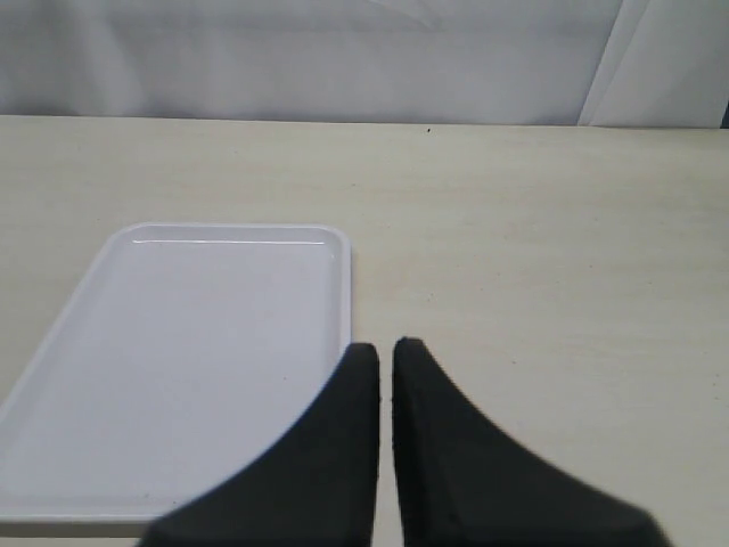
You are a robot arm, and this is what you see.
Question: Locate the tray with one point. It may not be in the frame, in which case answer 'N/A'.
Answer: [227, 231]

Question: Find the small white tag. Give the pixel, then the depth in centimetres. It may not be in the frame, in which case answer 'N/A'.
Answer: N/A

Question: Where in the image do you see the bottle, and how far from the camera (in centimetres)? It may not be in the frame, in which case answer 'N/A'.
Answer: N/A

